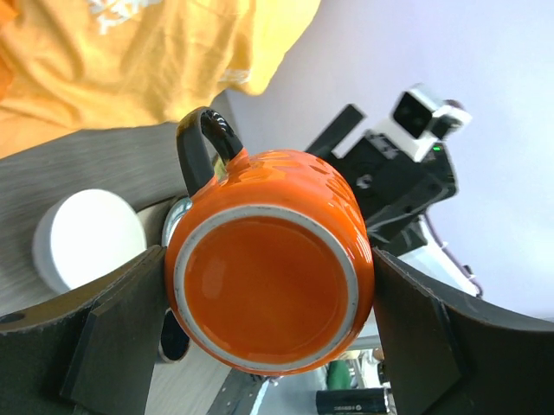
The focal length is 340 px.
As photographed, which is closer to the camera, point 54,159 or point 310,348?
point 310,348

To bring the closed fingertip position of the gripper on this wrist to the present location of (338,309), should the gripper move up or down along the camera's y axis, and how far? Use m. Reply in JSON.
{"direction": "down", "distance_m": 0.018}

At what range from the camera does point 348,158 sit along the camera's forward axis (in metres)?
0.38

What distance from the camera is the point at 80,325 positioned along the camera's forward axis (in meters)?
0.07

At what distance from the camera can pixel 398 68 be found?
79.3 centimetres

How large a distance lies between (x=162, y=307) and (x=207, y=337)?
0.02 metres

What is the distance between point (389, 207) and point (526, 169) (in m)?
0.66

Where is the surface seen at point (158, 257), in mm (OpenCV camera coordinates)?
(-44, 18, 125)

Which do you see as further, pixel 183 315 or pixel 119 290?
pixel 183 315

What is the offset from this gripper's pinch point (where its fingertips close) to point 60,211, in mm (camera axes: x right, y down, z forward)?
(-200, -16, 165)

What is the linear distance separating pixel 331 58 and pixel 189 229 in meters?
0.82

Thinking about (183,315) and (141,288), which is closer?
(141,288)

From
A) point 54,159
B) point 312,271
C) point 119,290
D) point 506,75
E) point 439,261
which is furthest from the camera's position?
point 506,75

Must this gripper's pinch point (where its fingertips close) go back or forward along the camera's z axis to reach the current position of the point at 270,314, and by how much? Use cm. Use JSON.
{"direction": "back", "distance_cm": 2.2}

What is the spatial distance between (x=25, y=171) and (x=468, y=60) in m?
0.85

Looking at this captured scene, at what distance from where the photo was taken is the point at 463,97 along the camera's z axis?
0.77 m

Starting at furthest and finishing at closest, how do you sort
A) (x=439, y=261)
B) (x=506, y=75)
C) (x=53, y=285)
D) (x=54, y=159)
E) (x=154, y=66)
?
(x=506, y=75) → (x=439, y=261) → (x=154, y=66) → (x=54, y=159) → (x=53, y=285)

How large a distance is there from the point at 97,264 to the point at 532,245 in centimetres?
93.9

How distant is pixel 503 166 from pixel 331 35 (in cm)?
51.2

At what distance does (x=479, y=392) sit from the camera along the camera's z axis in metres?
0.07

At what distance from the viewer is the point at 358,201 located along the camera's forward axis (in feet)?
1.19

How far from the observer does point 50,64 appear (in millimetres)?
353

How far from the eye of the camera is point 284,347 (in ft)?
0.43

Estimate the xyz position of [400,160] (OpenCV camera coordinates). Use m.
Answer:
(0.126, -0.051, 0.350)

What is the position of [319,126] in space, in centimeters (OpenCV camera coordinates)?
(10.9, -21.5, 88.3)

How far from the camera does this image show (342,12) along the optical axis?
792mm

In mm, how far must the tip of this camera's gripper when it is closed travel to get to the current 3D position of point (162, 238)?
367
